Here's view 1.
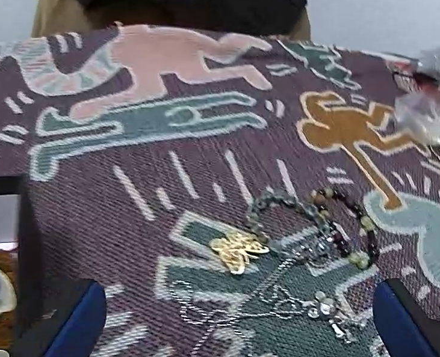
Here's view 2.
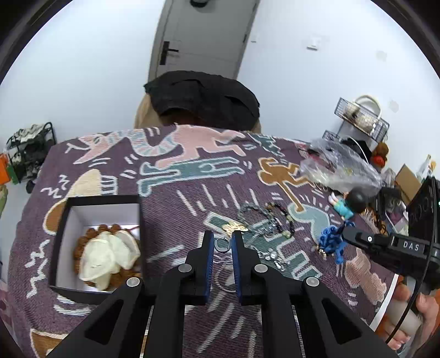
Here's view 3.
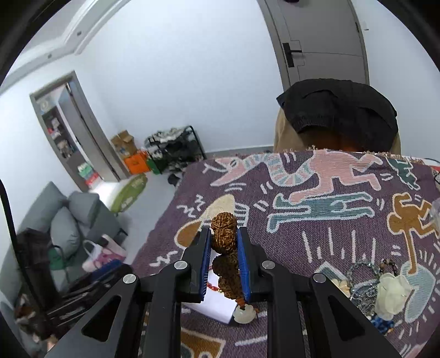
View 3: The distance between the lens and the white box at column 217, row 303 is 205 millimeters.
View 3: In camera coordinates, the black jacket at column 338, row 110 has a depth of 430 millimeters.
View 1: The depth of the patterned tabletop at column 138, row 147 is 303 millimeters.
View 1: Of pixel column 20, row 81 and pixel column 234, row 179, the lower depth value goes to pixel column 234, row 179.
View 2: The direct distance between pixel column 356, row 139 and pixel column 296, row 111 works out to 469 millimeters.
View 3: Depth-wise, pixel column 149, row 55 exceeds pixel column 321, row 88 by 805 millimeters.
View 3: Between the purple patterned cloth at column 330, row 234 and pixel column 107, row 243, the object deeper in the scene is pixel column 107, row 243.
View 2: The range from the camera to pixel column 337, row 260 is 158 millimeters.
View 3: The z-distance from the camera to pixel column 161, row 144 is 1787 millimeters.
